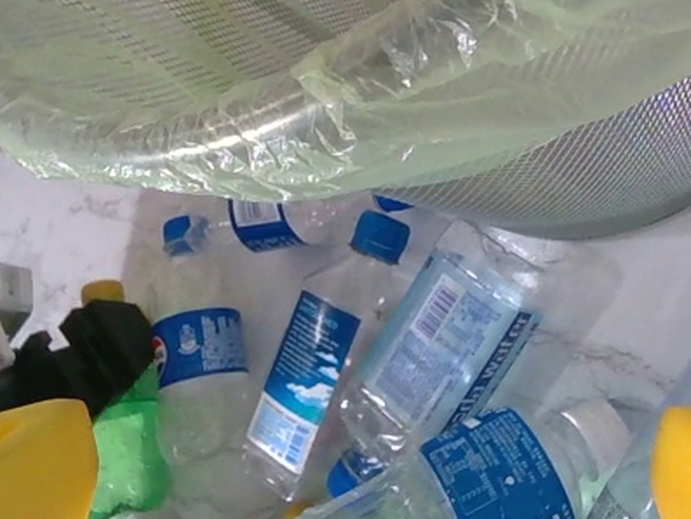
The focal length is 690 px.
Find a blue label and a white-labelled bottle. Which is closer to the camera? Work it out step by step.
Blue label: pixel (493, 467), depth ≈ 28.6 cm
White-labelled bottle: pixel (345, 302), depth ≈ 37.3 cm
Compare the depths: 28.6 < 37.3
Closer: blue label
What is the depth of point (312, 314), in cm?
37.2
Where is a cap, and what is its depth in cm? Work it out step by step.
Pixel: (380, 235)
Endpoints: (355, 227), (404, 245)
Apparent size = √((404 − 355)² + (245 − 227)²) = 52 px
Actual size ≈ 3.0 cm
Depth = focal length × actual size ÷ apparent size = 690 × 3.0 ÷ 52 = 39.8 cm
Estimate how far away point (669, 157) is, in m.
0.250
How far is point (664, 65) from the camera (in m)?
0.116
